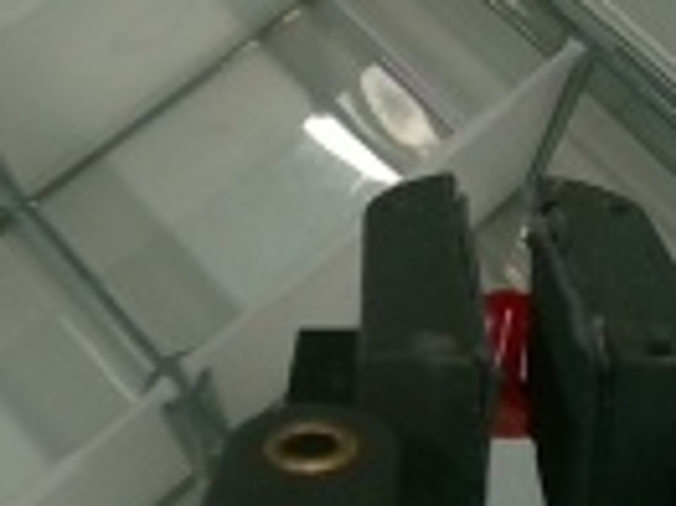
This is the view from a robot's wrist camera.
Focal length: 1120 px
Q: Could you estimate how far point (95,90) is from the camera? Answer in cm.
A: 16.0 cm or so.
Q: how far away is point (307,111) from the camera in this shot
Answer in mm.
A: It's 177 mm away.
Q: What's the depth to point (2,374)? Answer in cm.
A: About 16.1 cm from the camera.
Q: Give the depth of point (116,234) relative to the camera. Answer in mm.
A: I'd estimate 169 mm.
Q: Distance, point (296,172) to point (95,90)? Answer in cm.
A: Estimated: 3.3 cm.
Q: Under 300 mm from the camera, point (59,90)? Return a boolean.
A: true
